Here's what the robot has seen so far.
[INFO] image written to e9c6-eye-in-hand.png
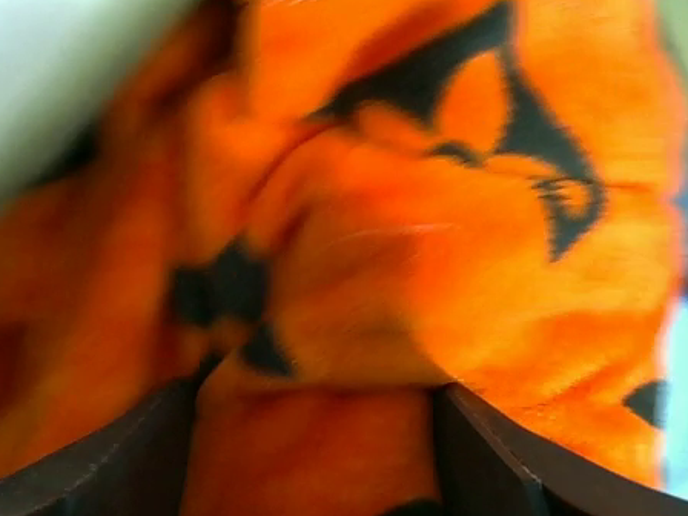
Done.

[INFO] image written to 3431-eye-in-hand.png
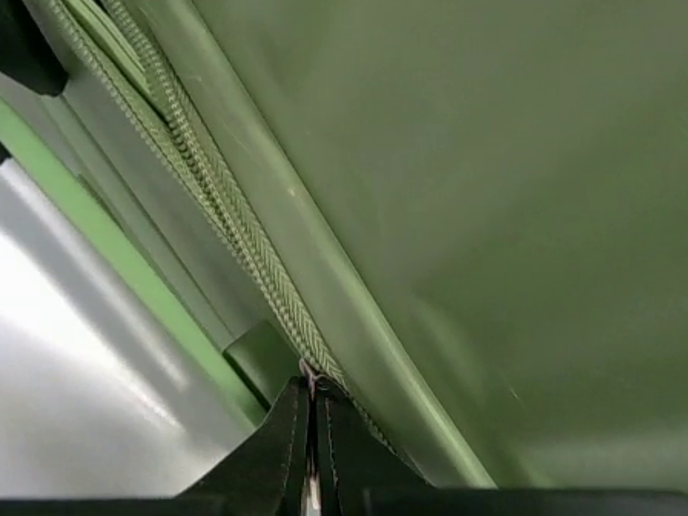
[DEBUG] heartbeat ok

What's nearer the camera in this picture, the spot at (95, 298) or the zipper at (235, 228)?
zipper at (235, 228)
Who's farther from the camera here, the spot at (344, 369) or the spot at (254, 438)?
spot at (344, 369)
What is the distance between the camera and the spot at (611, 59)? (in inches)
3.4
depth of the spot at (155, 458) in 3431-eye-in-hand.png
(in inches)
8.3
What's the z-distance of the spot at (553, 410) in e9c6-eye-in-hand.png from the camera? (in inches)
5.0
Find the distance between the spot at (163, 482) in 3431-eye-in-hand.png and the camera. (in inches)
8.2
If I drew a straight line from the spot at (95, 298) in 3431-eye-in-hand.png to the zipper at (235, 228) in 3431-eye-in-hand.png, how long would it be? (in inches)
4.3
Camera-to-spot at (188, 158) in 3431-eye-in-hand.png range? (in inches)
5.4
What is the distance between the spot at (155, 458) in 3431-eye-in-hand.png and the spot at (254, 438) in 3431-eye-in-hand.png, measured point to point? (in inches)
5.1
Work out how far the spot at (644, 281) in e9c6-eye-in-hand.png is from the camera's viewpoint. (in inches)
5.4
